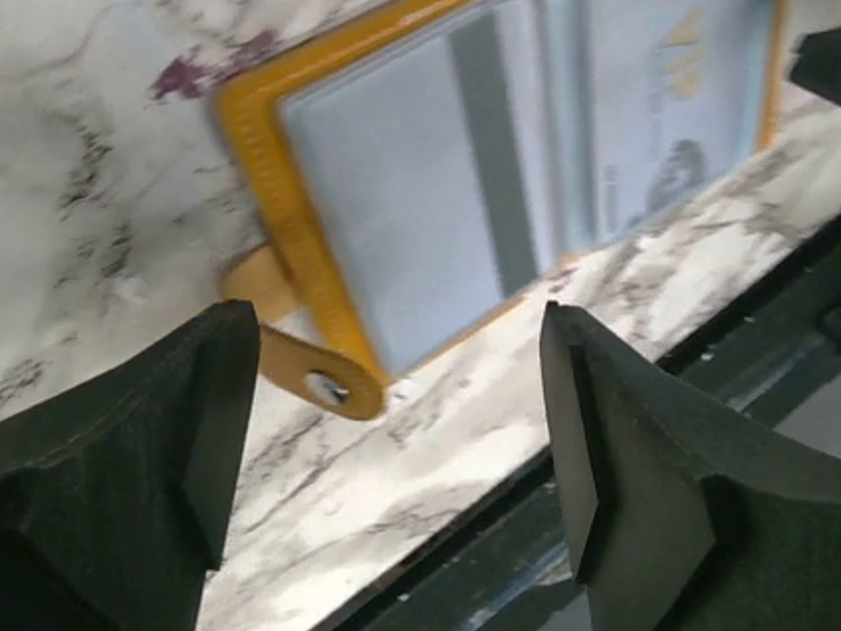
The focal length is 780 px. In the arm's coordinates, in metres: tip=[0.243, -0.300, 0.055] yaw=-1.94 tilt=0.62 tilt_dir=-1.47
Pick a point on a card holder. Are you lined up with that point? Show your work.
Card holder: pixel (498, 120)
Where the gripper would land if it went straight down: (320, 236)
Offset right in the picture: about 0.046 m
Offset up in the picture: about 0.018 m
Picture right, in the arm's axes = (cos(yaw), sin(yaw)) = (cos(-1.94), sin(-1.94)) = (-0.361, -0.933)
Picture up, in the arm's axes = (-sin(yaw), cos(yaw)) = (0.933, -0.361)
Move = offset right * picture right + offset up * picture up = 0.046 * (-0.361, -0.933) + 0.018 * (0.933, -0.361) = (0.000, -0.049) m
New position = tip + move = (0.243, -0.300) + (0.000, -0.049) = (0.243, -0.349) m
Length of the move = sqrt(0.000^2 + (-0.049)^2) = 0.049 m
Lined up (within 0.02 m)? 0.049 >= 0.02, so no
